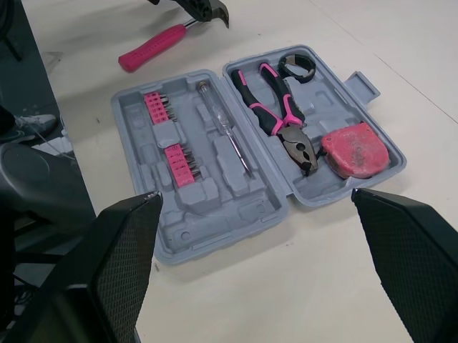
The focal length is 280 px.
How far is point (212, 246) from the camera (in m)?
0.229
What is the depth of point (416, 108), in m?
0.352
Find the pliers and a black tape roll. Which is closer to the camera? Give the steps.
Pliers: at (296, 142), depth ≈ 28.8 cm
Black tape roll: at (301, 61), depth ≈ 35.5 cm
Compare the depths: 28.8 < 35.5
Answer: pliers
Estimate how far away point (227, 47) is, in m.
0.396
